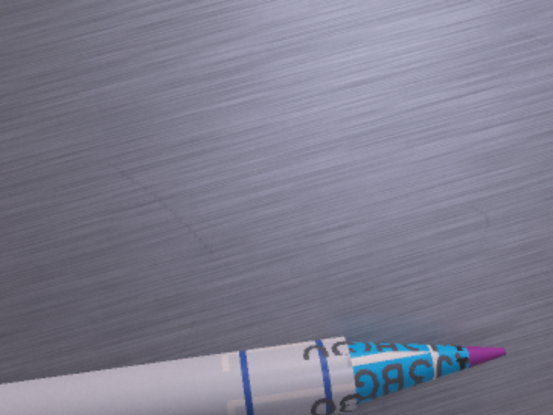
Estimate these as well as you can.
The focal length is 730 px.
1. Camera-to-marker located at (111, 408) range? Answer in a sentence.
The distance from the camera to the marker located at (111, 408) is 109 mm.
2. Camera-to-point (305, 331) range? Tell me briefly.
The distance from the camera to point (305, 331) is 123 mm.
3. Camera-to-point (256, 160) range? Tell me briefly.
The distance from the camera to point (256, 160) is 124 mm.
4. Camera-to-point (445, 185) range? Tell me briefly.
The distance from the camera to point (445, 185) is 126 mm.
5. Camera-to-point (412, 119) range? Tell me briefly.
The distance from the camera to point (412, 119) is 126 mm.
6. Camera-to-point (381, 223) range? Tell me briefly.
The distance from the camera to point (381, 223) is 125 mm.
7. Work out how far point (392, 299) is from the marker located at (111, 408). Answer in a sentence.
A string stretched from point (392, 299) to the marker located at (111, 408) would measure 49 mm.
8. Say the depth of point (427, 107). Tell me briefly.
The z-distance from the camera to point (427, 107) is 126 mm.
